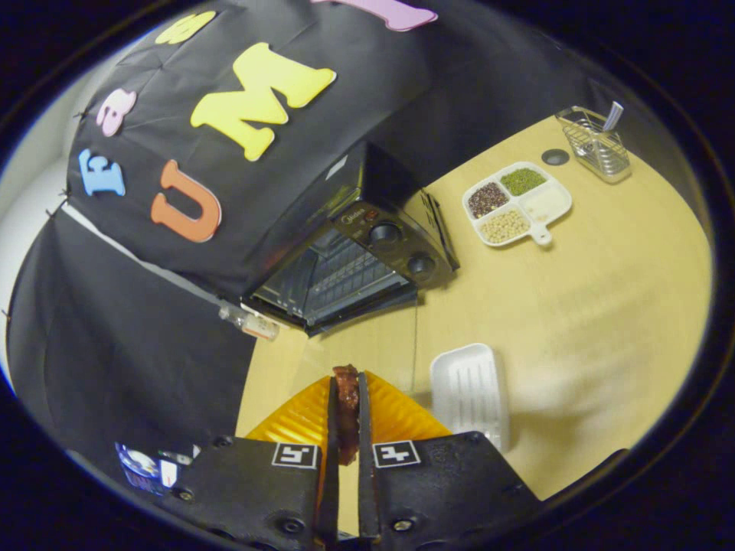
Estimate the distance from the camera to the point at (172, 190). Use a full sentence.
Along the camera's viewing axis, the point at (172, 190) is 585 millimeters out.
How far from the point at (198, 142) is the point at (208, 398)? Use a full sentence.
Between the point at (208, 398) and the point at (198, 142), the distance is 1009 millimeters.
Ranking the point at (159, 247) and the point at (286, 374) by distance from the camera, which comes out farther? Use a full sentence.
Of the point at (159, 247) and the point at (286, 374), the more remote from the camera is the point at (159, 247).
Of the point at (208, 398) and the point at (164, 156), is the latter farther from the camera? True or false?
false
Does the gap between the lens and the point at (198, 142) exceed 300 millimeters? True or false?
true
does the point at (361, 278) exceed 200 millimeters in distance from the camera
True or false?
true
